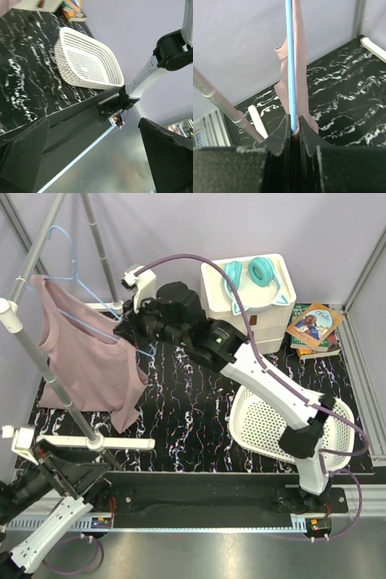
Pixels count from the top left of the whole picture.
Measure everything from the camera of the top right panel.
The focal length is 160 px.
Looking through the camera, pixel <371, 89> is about 0.586 metres away.
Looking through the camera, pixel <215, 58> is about 0.521 metres away.
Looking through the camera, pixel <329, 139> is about 0.528 metres away.
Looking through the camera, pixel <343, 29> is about 0.695 metres away.
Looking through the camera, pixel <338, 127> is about 0.542 metres away.
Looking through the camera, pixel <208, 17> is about 0.429 metres away.
